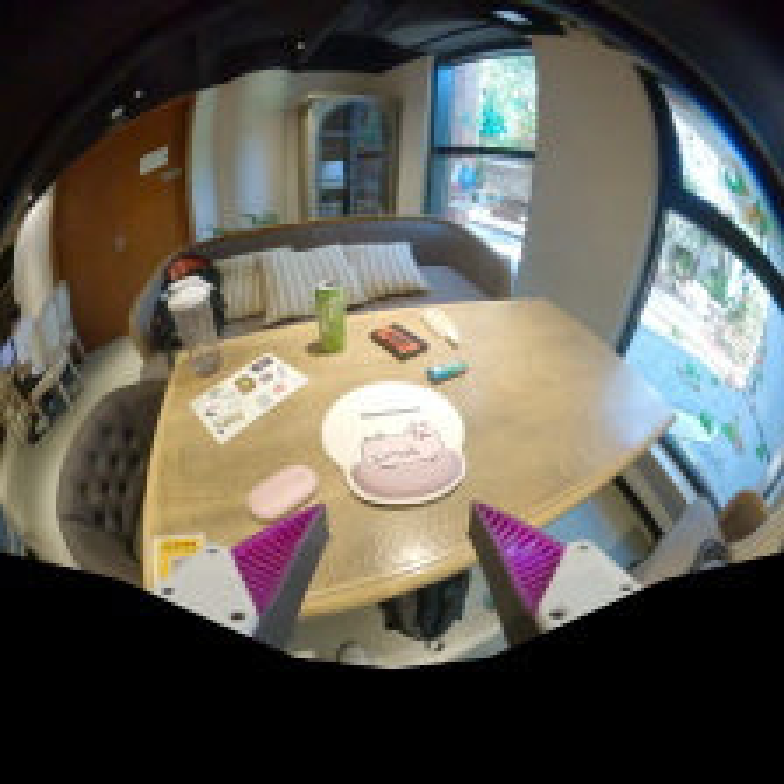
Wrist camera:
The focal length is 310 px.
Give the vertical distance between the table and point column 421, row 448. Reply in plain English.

It's 0.0 cm up.

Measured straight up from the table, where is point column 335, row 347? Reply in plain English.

It's 1.6 cm up.

